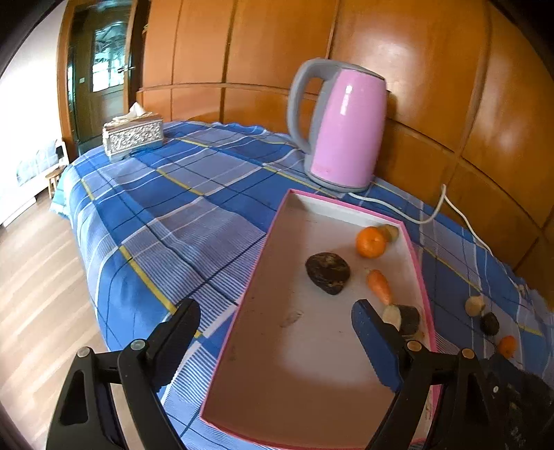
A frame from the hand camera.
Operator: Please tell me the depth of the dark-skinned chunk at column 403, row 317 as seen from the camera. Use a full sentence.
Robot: Relative to the camera, the dark-skinned chunk at column 403, row 317 sits at a depth of 16.0 centimetres.
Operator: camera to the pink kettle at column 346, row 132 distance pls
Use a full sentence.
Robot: The range from the camera to the pink kettle at column 346, row 132 is 31.9 centimetres.
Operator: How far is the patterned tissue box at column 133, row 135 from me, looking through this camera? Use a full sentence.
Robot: From where the picture was taken, the patterned tissue box at column 133, row 135 is about 41.0 centimetres away.
